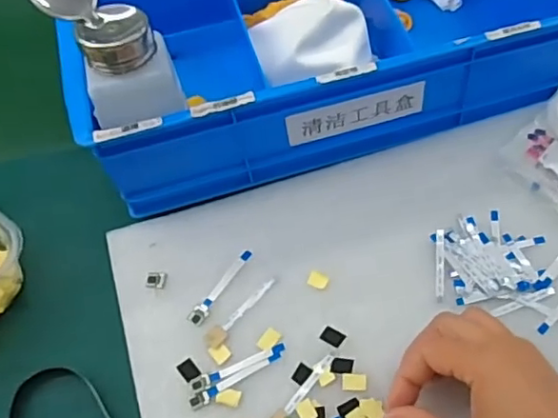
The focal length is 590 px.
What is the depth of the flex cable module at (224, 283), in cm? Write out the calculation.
Endpoints: (252, 253), (191, 323)
Actual size: about 6.2 cm
Size in the image = sqrt((252 - 191)^2 + (323 - 253)^2) = 93 px
Depth = focal length * actual size / size in the image = 590 * 6.2 / 93 = 39.3 cm
